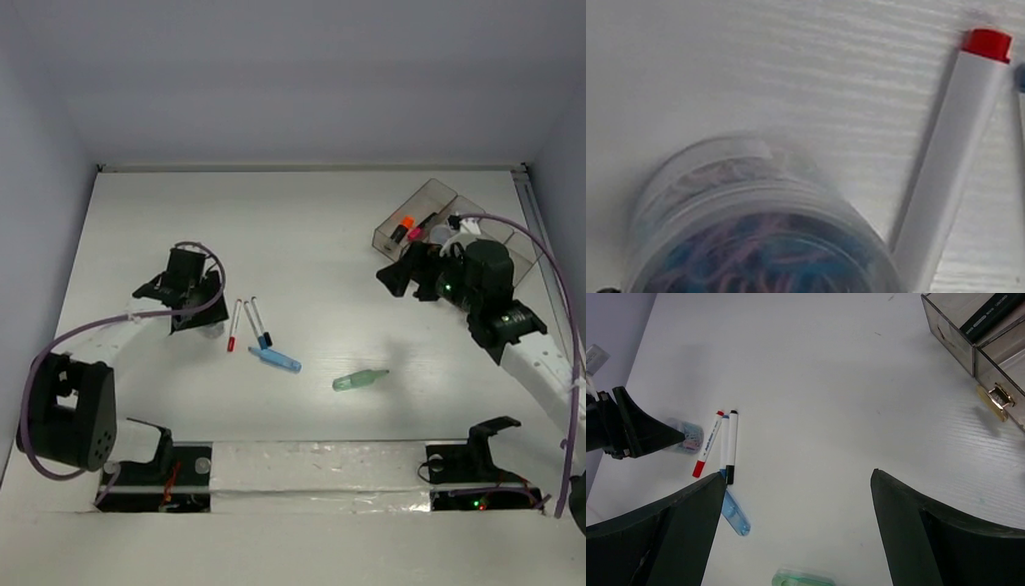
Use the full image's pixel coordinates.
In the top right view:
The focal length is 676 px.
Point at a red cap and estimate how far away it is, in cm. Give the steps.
Position in the image: (986, 45)
Opposite edges: (968, 37), (1007, 48)
Size in the image = sqrt((1007 - 968)**2 + (48 - 37)**2) = 41 px
Actual size ~ 1.0 cm
Distance from the camera = focal length * actual size / size in the image = 676 * 1.0 / 41 = 16.5 cm
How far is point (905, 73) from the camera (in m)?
0.175
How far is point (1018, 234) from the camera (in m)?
0.197
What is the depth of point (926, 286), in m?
0.194
